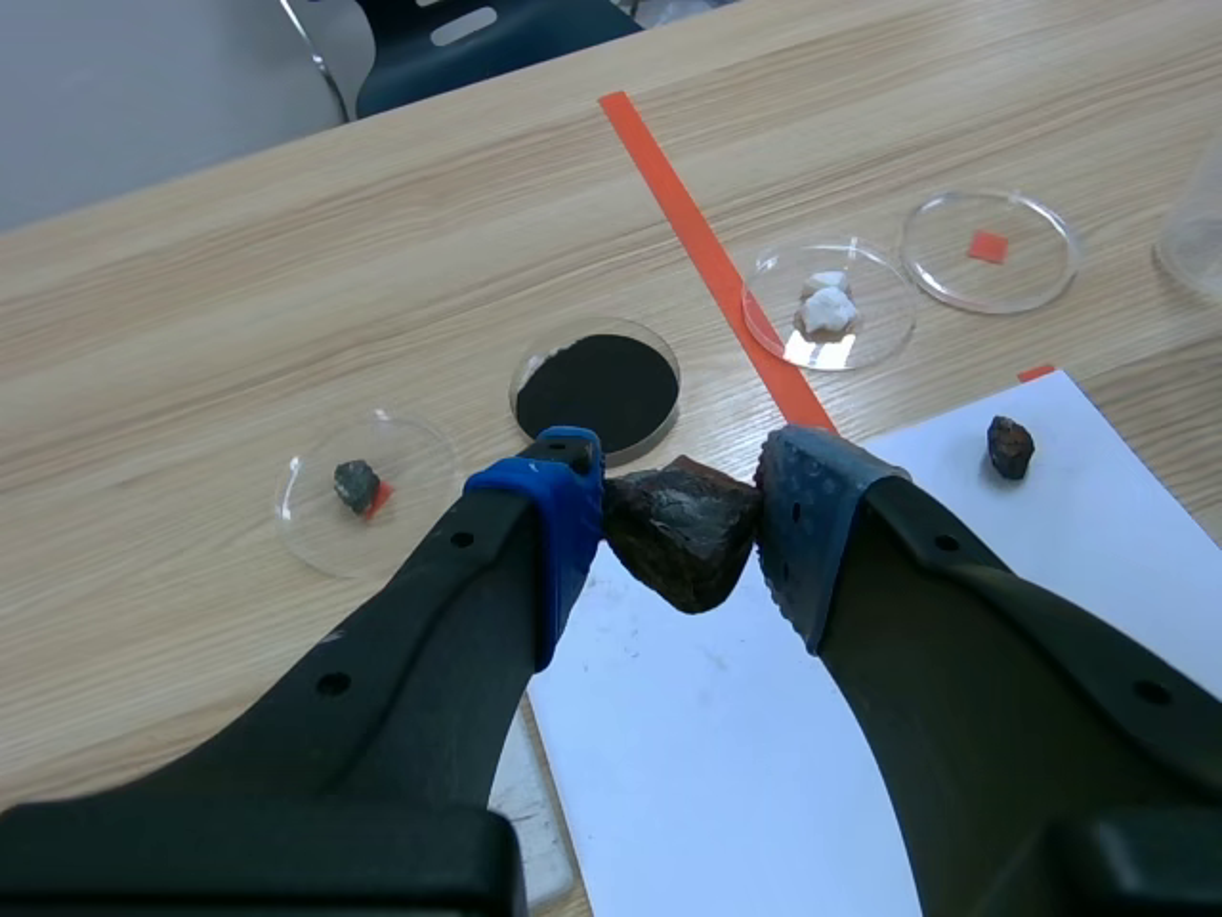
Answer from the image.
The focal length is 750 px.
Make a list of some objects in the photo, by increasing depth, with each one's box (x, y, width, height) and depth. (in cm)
- white paper sheet: [531, 373, 691, 544]; 29.3 cm
- clear petri dish: [275, 409, 185, 170]; 36.5 cm
- orange tape strip: [600, 92, 234, 338]; 38.2 cm
- white rock: [796, 287, 61, 49]; 38.7 cm
- clear petri dish: [508, 317, 174, 149]; 38.9 cm
- white rock: [802, 271, 48, 27]; 39.9 cm
- clear petri dish: [743, 237, 172, 134]; 40.5 cm
- clear petri dish: [899, 191, 184, 124]; 41.2 cm
- dark blue chair: [357, 0, 283, 117]; 104.5 cm

